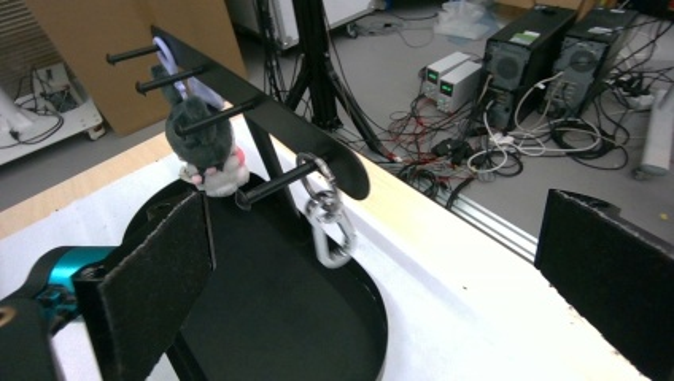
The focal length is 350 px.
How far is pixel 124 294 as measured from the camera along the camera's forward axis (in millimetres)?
60

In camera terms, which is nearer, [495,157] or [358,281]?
[358,281]

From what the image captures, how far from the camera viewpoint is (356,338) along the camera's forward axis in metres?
0.273

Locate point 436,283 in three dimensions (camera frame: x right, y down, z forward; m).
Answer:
(0.087, 0.081, 0.300)

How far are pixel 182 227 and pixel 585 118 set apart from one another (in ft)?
5.679

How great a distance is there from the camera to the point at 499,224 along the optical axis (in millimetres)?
1118

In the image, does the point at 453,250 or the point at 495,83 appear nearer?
the point at 453,250

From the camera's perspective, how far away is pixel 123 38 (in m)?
1.544

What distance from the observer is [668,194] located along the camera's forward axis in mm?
1124

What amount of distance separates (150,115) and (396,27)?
1.619 metres

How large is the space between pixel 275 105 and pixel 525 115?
5.010 ft

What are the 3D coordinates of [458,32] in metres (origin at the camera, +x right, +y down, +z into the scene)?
(0.757, -0.983, 2.123)

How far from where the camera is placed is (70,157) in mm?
1657

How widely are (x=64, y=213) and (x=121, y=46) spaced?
147.7 centimetres

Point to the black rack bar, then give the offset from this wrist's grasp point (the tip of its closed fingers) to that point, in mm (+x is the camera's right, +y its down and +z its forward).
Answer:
(263, 111), offset (-47, -49, 66)

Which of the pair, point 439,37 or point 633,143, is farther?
point 439,37

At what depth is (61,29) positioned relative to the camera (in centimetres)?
140.0

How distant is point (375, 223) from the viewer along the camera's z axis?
0.354 metres
